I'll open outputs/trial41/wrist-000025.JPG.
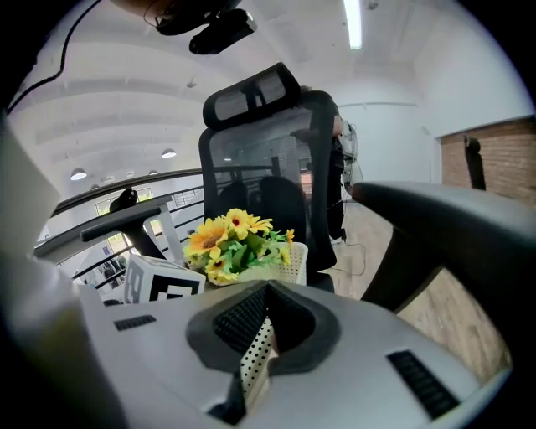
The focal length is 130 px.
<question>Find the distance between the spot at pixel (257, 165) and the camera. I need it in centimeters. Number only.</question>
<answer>36.7</answer>
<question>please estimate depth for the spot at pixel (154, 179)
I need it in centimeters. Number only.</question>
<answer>92.9</answer>
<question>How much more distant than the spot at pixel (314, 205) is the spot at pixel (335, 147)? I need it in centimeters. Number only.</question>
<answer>61.4</answer>
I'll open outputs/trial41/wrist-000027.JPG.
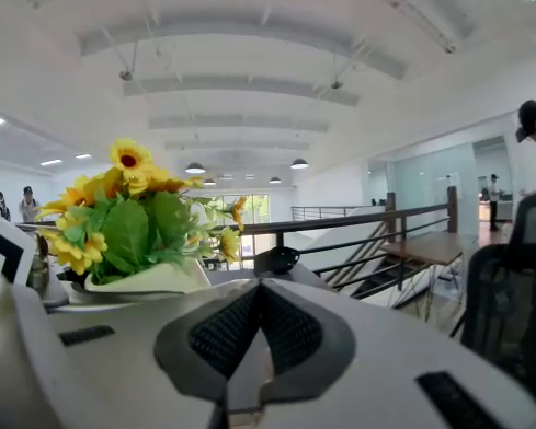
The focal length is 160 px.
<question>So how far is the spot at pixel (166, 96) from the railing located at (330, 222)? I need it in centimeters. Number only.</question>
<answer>398.0</answer>
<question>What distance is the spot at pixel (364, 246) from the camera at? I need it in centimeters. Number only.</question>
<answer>290.6</answer>
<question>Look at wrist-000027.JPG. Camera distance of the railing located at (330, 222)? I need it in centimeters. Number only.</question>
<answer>120.6</answer>
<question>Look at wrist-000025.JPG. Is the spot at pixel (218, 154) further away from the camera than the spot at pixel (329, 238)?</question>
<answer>Yep</answer>
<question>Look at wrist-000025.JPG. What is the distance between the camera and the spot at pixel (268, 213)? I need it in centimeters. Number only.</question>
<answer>37.0</answer>
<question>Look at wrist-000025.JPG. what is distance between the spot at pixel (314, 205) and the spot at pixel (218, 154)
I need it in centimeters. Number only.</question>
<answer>37.8</answer>
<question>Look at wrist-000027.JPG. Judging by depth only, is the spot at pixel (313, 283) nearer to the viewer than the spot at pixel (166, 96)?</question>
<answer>Yep</answer>
